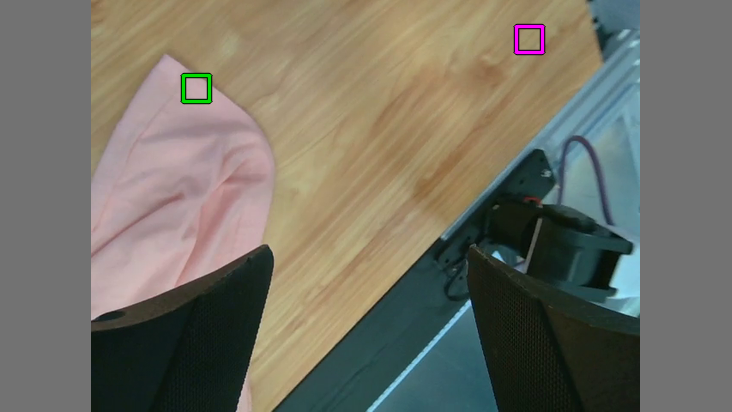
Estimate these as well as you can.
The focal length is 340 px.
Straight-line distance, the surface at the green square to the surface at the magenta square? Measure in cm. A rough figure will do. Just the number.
35
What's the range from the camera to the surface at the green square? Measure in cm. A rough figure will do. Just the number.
25
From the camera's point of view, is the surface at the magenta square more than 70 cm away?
nope
